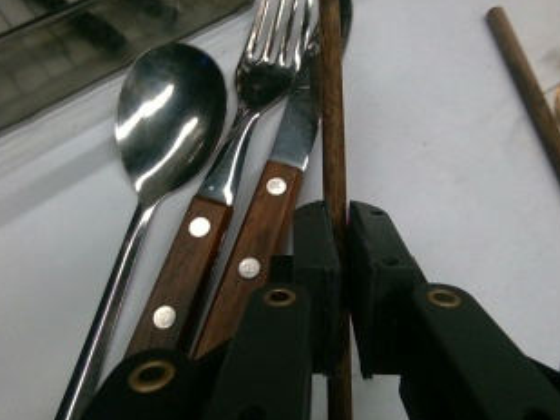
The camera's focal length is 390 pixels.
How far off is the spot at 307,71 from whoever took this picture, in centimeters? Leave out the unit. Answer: 15.0
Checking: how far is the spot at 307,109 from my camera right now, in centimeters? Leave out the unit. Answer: 14.2
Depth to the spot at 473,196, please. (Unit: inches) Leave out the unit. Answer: 5.2
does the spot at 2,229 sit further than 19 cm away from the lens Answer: no
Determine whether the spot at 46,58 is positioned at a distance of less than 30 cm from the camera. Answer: yes
